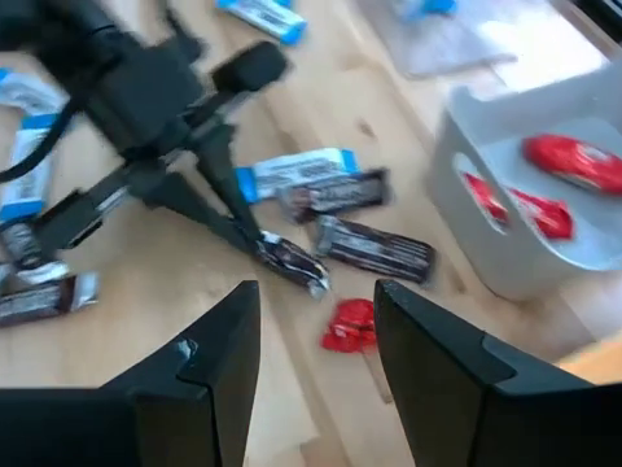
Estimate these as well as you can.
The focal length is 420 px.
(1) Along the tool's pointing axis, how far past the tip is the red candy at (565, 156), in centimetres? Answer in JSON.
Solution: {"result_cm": 22}
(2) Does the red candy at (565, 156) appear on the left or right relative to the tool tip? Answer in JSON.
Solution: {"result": "right"}
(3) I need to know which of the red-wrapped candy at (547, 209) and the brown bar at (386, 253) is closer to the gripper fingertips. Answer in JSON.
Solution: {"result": "brown bar"}
